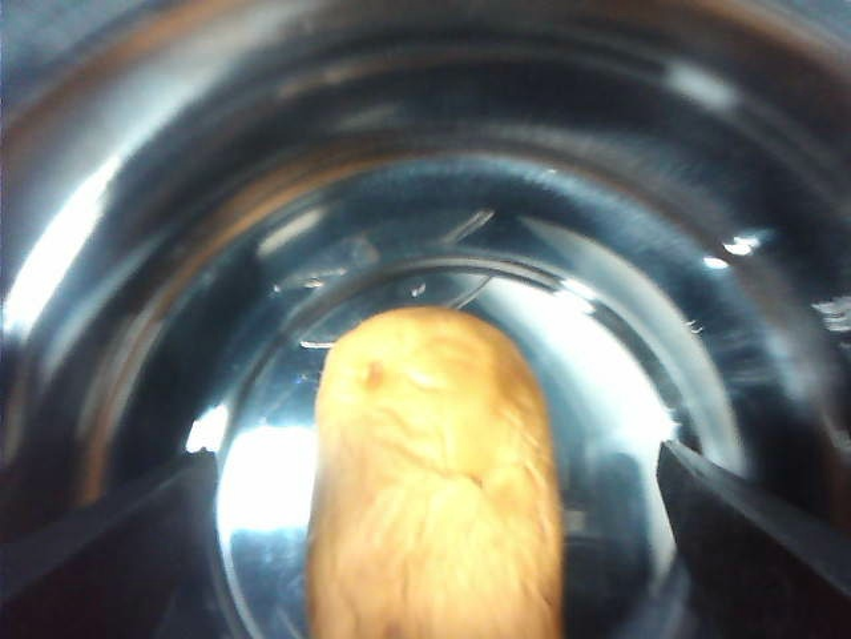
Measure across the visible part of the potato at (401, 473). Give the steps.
Real size ≈ 4.3 cm
Edges: (318, 473), (555, 473)
Size in the image = 555 - 318 = 237 px
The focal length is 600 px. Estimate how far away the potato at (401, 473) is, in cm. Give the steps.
Distance = focal length × real size / size in the image = 600 × 4.3 / 237 = 10.9 cm
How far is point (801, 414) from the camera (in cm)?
13.2
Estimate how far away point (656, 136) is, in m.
0.123
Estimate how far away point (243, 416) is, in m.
0.161
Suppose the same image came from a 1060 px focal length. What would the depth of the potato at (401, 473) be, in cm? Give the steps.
Distance = focal length × real size / size in the image = 1060 × 4.3 / 237 = 19.2 cm
